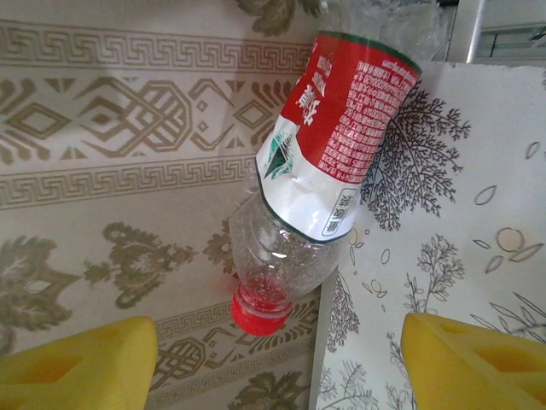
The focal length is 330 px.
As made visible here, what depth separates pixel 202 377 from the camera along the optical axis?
211 millimetres

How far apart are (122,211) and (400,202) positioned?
0.397 ft

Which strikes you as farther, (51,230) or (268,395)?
(268,395)

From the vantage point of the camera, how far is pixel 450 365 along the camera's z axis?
6.9 cm

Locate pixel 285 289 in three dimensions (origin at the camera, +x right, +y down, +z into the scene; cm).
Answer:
(0.5, 3.9, 15.4)

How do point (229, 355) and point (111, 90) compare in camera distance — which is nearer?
point (111, 90)

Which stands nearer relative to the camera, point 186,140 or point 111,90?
point 111,90

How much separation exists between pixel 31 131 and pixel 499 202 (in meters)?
0.164

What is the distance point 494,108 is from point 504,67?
0.011 meters

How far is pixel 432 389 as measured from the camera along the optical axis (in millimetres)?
78

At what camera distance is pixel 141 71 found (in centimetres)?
13.5

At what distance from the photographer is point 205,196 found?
168 millimetres

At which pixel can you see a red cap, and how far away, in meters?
(257, 323), 0.175 meters

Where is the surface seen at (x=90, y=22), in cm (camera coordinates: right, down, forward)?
(-6.9, -6.7, 12.2)

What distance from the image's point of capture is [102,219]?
0.149 m

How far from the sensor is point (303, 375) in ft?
0.838

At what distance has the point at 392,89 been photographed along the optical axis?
9.2 centimetres

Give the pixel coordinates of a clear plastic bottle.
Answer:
[341, 129]

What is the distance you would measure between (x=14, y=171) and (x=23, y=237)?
0.029 meters
